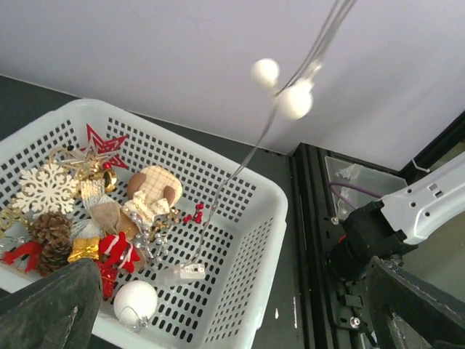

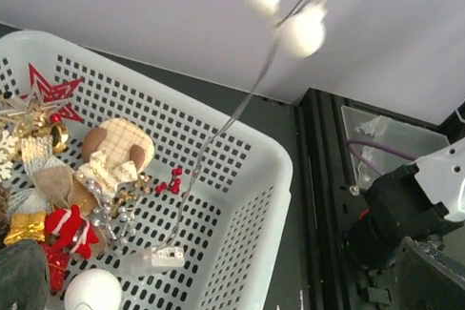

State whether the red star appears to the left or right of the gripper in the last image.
Left
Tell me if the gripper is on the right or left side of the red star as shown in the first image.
Right
